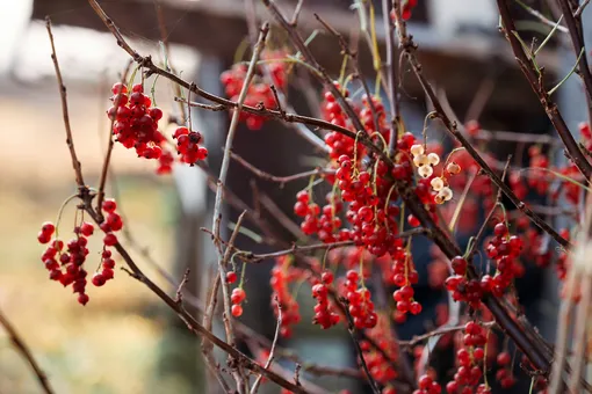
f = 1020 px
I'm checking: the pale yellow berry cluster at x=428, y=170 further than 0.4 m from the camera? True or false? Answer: True
